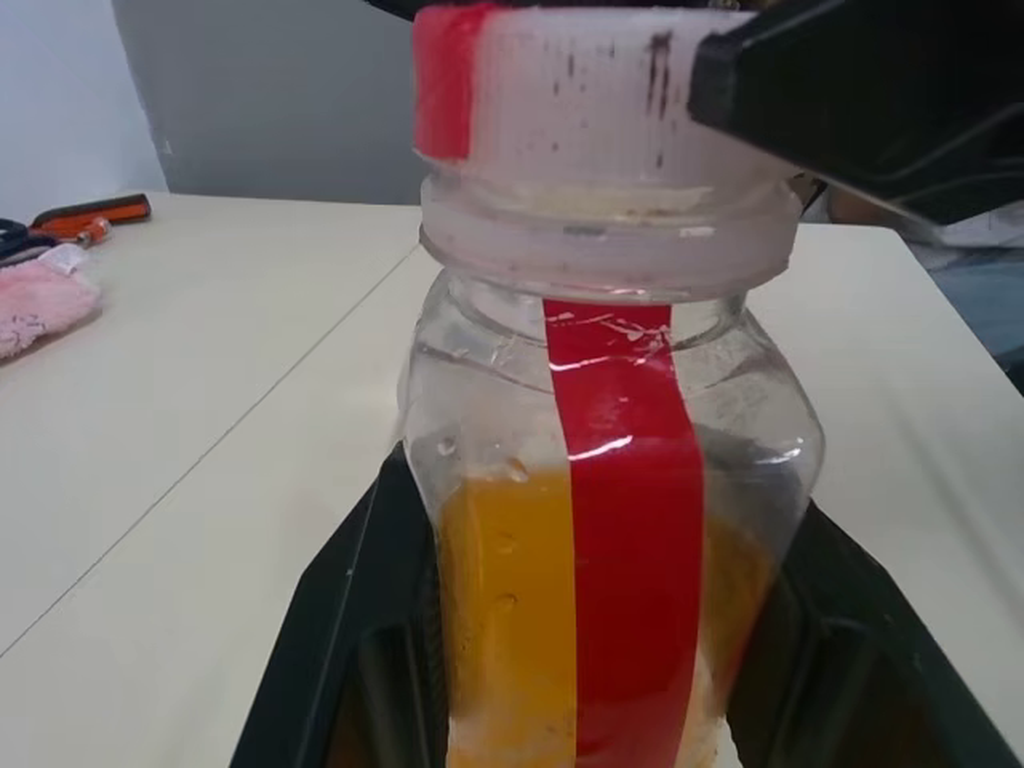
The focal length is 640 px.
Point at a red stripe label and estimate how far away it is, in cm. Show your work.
Location: (634, 452)
Endpoints: (575, 536), (701, 527)
Apparent size = sqrt((701 - 575)^2 + (536 - 527)^2) = 126 px
Physical size ≈ 1.2 cm
Depth = focal length * physical size / apparent size = 640 * 1.2 / 126 = 6.1 cm
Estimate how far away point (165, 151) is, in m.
0.759
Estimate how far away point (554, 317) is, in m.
0.062
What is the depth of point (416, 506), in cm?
6.9
